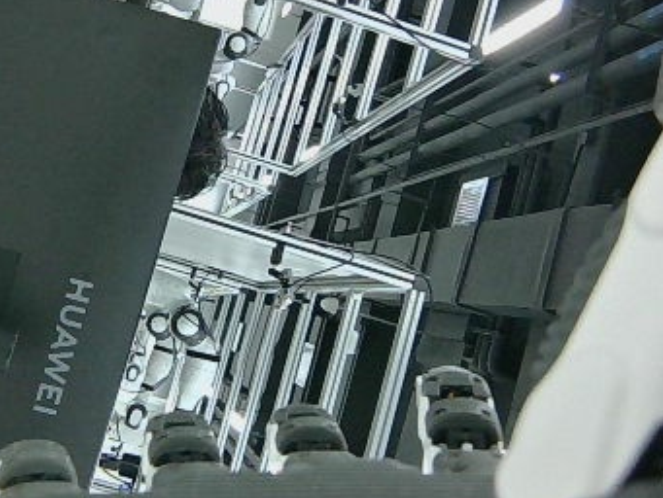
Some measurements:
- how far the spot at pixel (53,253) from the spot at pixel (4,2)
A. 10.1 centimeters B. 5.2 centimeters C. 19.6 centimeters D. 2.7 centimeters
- C.
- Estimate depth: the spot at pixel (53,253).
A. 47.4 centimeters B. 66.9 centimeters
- B.
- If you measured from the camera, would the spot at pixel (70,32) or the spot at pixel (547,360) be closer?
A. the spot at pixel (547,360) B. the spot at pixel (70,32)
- A.
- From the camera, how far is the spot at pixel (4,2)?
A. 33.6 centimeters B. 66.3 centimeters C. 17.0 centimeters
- B.
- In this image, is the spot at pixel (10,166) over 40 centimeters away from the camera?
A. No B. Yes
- B.
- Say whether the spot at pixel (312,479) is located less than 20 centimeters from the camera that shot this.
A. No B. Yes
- B.
